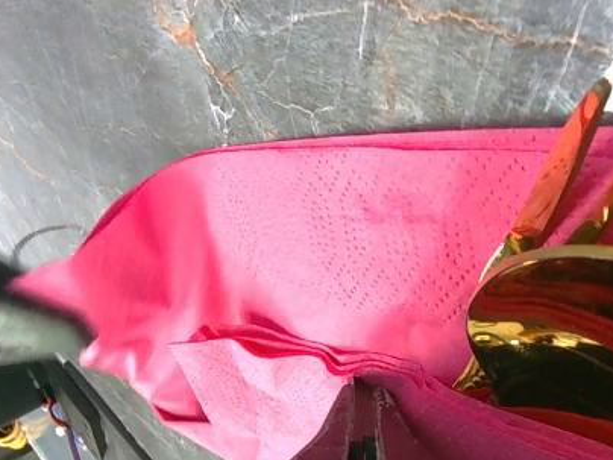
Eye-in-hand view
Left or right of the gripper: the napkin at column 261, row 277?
left
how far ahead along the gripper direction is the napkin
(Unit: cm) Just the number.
3.0
